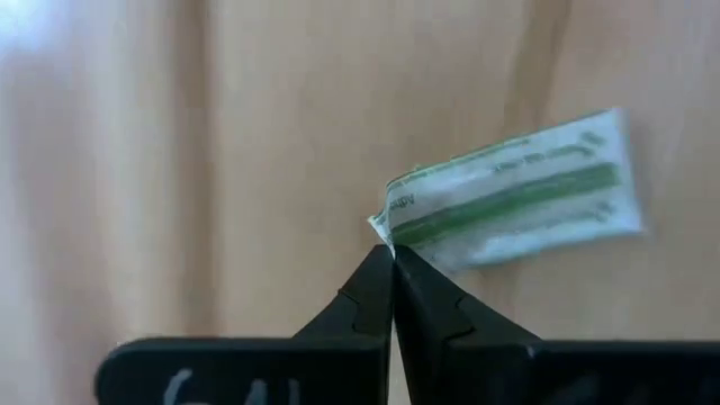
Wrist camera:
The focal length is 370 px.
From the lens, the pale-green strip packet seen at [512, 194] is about 10cm away.
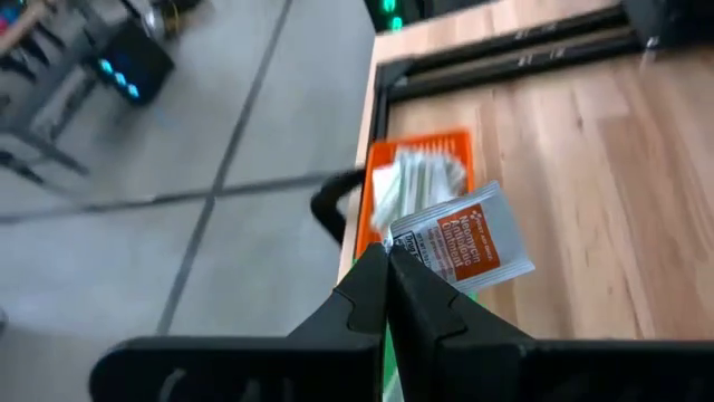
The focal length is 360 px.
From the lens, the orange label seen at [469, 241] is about 11cm away.
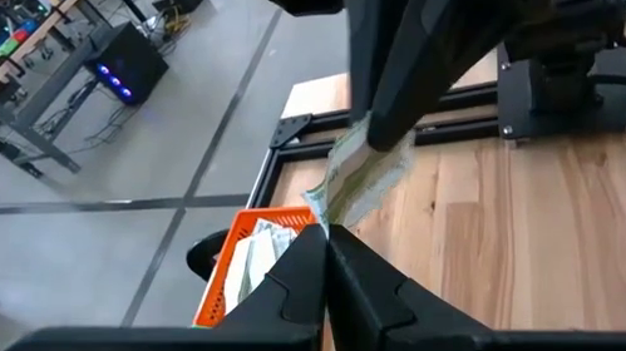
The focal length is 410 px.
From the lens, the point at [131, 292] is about 189cm away.
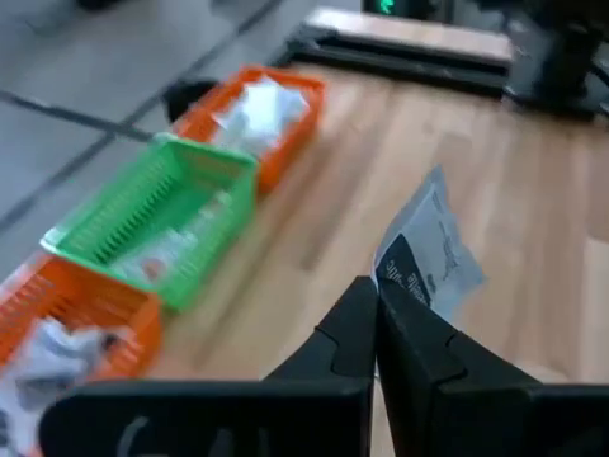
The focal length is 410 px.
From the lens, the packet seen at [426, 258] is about 12cm away.
